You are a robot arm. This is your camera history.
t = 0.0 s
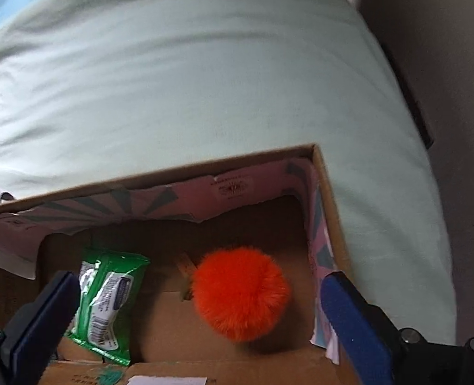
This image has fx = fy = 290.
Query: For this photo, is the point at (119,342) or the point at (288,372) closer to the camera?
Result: point at (288,372)
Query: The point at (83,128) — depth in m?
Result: 0.312
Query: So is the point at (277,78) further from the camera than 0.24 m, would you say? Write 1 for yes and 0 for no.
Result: 1
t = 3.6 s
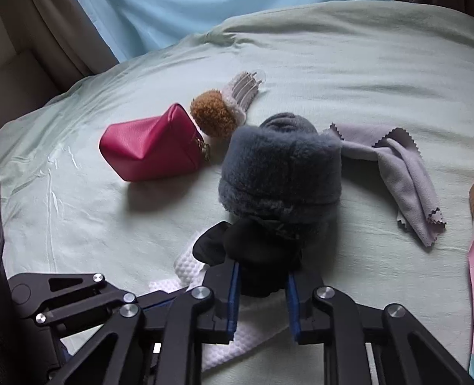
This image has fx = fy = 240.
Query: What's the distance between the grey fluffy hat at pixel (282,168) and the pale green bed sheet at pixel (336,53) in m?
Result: 0.291
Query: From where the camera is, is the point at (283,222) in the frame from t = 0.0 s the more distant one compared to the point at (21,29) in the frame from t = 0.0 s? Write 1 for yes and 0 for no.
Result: 0
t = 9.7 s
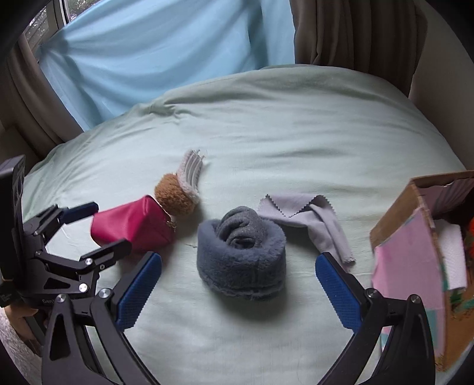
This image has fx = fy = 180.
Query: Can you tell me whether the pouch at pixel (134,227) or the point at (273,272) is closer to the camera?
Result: point at (273,272)
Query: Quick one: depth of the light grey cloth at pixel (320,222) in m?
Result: 0.179
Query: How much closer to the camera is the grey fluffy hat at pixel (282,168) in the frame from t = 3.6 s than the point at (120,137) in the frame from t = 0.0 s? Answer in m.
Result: 0.190
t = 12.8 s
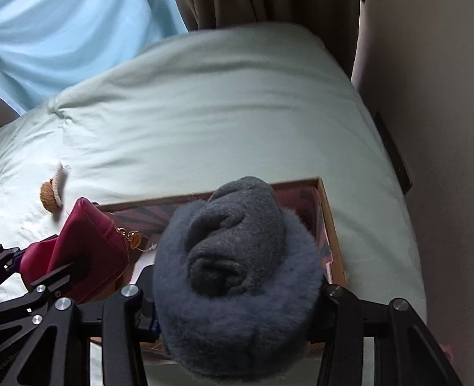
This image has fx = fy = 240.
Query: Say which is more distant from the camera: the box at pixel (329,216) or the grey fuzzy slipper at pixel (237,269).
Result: box
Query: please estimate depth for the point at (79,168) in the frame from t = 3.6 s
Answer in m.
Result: 0.341
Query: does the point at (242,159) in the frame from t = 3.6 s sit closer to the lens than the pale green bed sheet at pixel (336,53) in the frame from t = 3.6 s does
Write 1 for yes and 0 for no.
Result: 1
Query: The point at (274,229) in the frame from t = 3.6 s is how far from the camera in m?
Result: 0.119
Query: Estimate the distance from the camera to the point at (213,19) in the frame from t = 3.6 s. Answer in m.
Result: 0.719
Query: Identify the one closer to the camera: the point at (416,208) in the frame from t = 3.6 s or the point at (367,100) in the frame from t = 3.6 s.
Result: point at (416,208) in the frame from t = 3.6 s
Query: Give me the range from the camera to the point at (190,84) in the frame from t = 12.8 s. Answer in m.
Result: 0.473
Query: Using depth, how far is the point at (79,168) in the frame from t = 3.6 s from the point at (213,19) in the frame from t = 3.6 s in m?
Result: 0.742
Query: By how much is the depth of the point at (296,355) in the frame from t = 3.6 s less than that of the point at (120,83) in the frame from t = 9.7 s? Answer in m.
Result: 0.483
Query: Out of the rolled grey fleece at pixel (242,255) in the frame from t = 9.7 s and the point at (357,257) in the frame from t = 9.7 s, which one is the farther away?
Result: point at (357,257) in the frame from t = 9.7 s
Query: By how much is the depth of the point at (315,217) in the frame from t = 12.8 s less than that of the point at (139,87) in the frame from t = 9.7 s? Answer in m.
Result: 0.384
